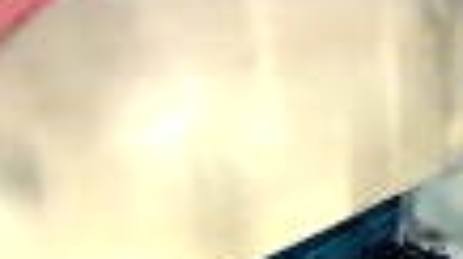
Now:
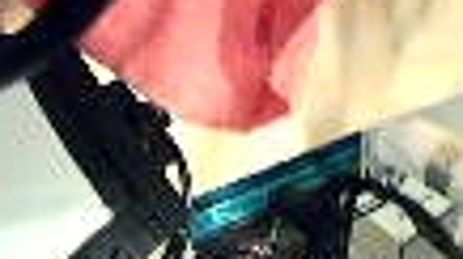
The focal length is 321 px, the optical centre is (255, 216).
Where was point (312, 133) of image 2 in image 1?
[349, 198]
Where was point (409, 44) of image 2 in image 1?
[457, 83]
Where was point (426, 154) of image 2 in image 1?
out of view
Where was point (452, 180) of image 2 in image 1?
out of view
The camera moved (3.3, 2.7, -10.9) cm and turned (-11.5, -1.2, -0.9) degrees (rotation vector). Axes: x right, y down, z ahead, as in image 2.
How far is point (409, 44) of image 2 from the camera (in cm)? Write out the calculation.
In image 1: (457, 83)
Lens distortion: too large to triangulate
Estimated depth ≈ 39.3 cm
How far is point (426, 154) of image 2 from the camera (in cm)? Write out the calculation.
In image 1: out of view, so can't triangulate
Estimated depth ≈ 43.8 cm
